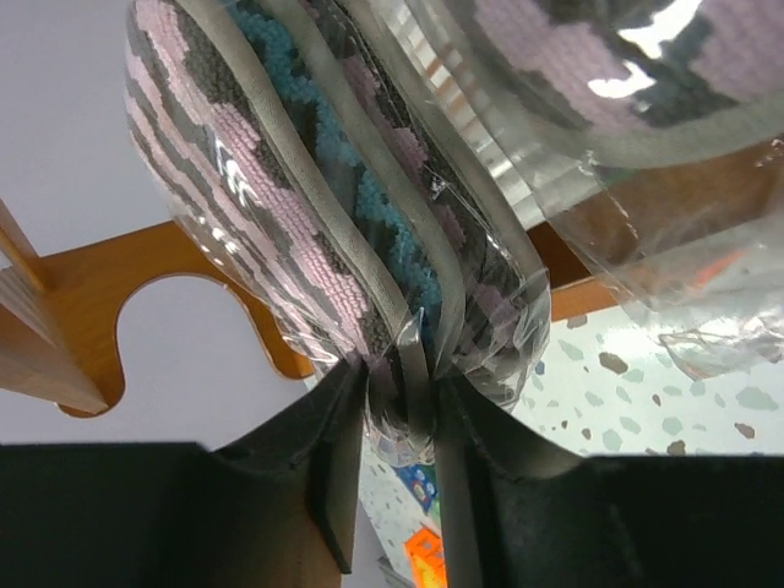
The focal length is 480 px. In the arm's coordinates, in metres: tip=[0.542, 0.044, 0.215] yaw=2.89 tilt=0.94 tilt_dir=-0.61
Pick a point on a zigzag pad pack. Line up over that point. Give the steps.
Zigzag pad pack: at (306, 208)
Going straight down, the gripper lands at: (697, 205)
Gap right in the picture ≈ -0.007 m
Gap up in the picture ≈ 0.054 m
Picture right, in the arm's axes = (cos(yaw), sin(yaw)) = (cos(2.89), sin(2.89)) = (-0.969, 0.249)
Picture up, in the arm's axes = (-sin(yaw), cos(yaw)) = (-0.249, -0.969)
Move = gap right * picture right + gap up * picture up = -0.007 * (-0.969, 0.249) + 0.054 * (-0.249, -0.969) = (-0.007, -0.054) m
Target = tip + move = (0.542, 0.044) + (-0.007, -0.054) = (0.535, -0.010) m
Distance to move = sqrt((-0.007)^2 + (-0.054)^2) = 0.054 m
Lined up before moving (within 0.02 m)? 0.054 >= 0.02, so no
